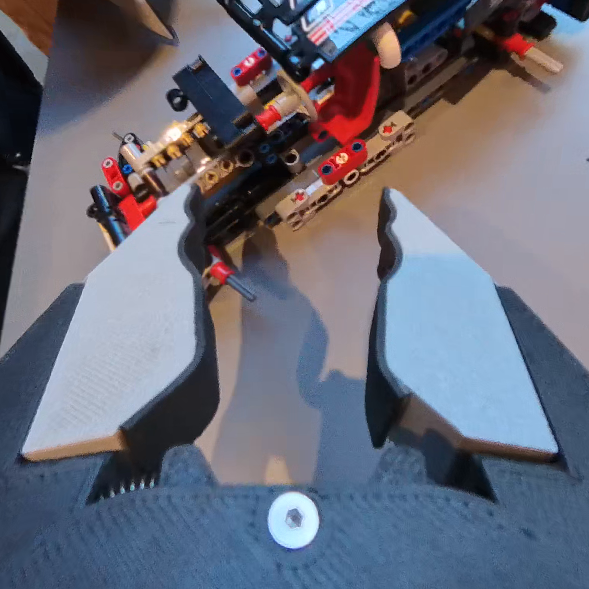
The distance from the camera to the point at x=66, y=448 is 6.5 cm.
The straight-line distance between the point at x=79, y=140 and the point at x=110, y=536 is 25.9 cm.
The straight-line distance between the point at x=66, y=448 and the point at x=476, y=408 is 6.2 cm.
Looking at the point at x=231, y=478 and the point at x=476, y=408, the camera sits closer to the point at x=476, y=408.
